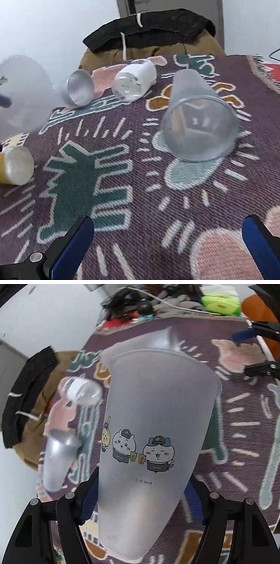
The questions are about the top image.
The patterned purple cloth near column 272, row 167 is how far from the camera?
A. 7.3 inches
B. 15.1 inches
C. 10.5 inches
A. 7.3 inches
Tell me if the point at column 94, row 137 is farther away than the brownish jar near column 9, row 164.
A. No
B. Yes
B. Yes
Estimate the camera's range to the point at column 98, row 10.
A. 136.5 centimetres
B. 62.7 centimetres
A. 136.5 centimetres
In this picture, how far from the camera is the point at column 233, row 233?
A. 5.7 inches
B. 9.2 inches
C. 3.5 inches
A. 5.7 inches
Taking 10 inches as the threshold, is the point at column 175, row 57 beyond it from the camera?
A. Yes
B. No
A. Yes
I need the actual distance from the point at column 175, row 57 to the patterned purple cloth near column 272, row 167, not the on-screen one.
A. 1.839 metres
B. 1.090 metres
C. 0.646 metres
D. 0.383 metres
D. 0.383 metres
